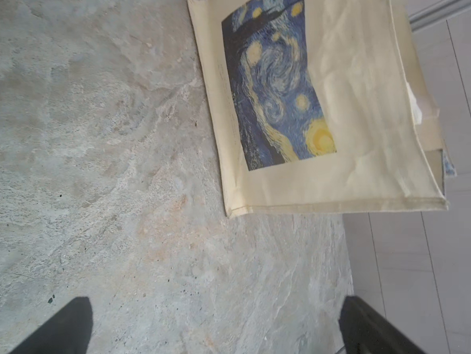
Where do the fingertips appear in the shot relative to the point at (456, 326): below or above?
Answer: above
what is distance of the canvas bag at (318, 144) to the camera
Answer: approximately 31.2 cm
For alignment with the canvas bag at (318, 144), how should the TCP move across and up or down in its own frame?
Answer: right by 11.7 cm and down by 4.4 cm
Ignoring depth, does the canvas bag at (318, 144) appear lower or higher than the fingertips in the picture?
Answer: higher
